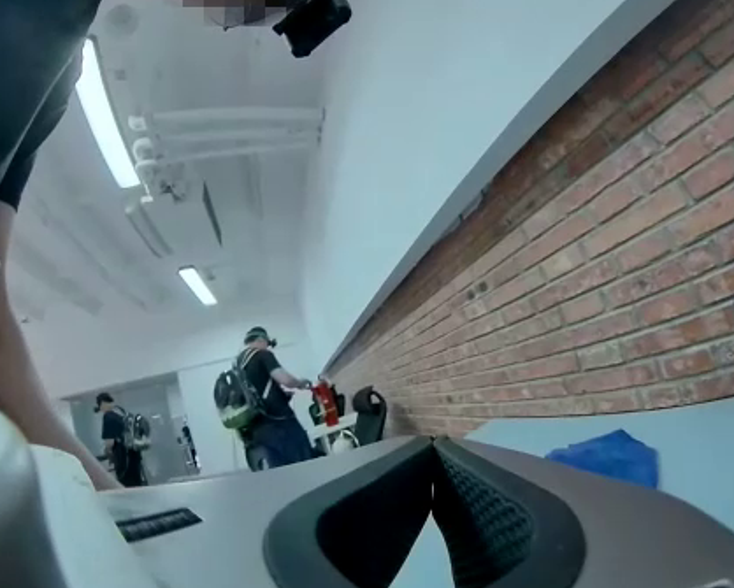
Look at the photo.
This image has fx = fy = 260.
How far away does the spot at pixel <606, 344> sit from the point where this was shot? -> Close to 41.0 cm.
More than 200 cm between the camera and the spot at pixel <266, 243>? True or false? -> True
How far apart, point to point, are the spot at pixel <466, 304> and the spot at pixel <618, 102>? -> Best guess: 70.9 cm.
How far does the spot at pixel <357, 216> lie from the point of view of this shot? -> It's about 135.1 cm away.
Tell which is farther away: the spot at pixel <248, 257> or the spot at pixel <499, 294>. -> It's the spot at pixel <248, 257>.
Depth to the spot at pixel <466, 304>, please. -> The depth is 85.4 cm.
